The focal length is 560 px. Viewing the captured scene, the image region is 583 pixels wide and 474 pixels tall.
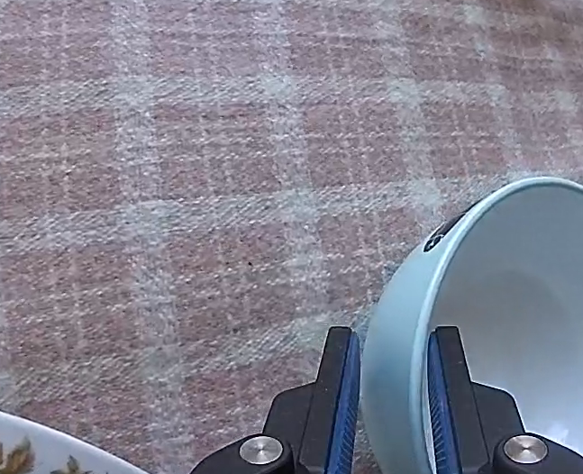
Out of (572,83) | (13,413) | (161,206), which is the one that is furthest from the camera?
(572,83)

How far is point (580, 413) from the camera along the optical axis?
157 mm

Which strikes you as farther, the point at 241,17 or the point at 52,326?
the point at 241,17

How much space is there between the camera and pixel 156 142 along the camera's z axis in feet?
0.523

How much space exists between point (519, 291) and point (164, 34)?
0.451 feet

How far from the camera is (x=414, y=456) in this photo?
0.345 ft

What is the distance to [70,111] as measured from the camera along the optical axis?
15.3 centimetres

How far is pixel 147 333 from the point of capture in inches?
5.89

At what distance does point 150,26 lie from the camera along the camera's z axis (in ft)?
0.545

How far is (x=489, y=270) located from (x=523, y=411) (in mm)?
53

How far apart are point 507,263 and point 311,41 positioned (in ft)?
0.334

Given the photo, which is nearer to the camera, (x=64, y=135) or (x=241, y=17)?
(x=64, y=135)

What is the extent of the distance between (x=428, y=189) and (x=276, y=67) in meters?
0.069

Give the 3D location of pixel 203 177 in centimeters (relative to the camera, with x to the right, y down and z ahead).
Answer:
(-2.7, -1.7, 16.3)

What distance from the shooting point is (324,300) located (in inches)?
6.72

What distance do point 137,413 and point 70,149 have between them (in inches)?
2.98

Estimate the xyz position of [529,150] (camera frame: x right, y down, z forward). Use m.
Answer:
(0.100, -0.036, 0.217)

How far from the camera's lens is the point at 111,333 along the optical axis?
146mm

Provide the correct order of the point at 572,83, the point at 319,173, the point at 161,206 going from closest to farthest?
the point at 161,206, the point at 319,173, the point at 572,83

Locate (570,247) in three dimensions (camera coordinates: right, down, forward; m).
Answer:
(0.082, 0.004, 0.148)

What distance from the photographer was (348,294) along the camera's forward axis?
0.571 feet

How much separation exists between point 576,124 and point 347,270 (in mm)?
145
